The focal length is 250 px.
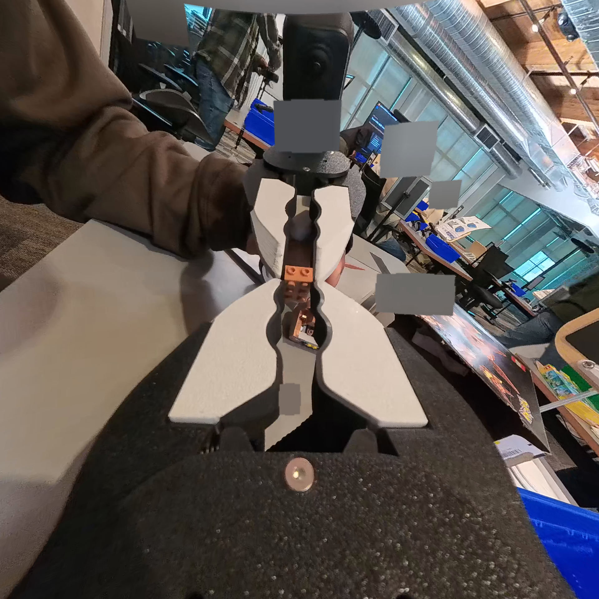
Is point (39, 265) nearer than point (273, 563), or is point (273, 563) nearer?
point (273, 563)

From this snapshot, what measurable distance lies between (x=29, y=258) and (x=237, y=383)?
4.460ft

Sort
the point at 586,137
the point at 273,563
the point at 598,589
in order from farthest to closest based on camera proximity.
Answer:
1. the point at 586,137
2. the point at 598,589
3. the point at 273,563

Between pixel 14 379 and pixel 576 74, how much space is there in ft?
19.592

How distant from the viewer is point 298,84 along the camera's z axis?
7.05 inches

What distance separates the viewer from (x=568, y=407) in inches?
47.04

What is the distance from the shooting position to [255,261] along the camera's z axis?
0.384 m

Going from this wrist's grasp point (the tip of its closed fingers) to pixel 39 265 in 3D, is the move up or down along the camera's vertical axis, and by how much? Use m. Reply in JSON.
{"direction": "up", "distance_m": 0.019}

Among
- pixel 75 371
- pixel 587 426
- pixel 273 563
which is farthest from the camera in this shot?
pixel 587 426

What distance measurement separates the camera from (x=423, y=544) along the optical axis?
0.137ft

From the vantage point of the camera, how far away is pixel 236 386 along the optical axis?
7.2 centimetres

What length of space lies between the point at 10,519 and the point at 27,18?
34.8 cm

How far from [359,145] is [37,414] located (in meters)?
3.397

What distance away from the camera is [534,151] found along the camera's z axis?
4.812 m

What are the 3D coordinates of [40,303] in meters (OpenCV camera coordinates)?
(-0.197, 0.003, 0.191)

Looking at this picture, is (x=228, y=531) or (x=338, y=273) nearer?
(x=228, y=531)

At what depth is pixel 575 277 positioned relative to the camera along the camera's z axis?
476.1 cm

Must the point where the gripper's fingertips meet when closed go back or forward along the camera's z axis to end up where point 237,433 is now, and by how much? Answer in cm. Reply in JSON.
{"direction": "back", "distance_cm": 8.5}

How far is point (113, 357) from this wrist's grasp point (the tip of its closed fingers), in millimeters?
158

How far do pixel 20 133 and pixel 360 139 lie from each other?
321.3 centimetres

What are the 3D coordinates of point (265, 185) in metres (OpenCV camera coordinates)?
(-0.025, -0.083, 0.184)

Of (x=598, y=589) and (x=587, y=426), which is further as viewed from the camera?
(x=587, y=426)

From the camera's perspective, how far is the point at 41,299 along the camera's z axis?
193 millimetres

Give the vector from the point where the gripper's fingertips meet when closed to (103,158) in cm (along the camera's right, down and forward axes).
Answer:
(-20.3, -13.8, 11.7)

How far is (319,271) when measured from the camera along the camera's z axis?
0.477 ft

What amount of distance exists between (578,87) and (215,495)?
622.3 centimetres

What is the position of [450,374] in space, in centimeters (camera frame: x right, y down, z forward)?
(27.9, 13.9, 46.6)
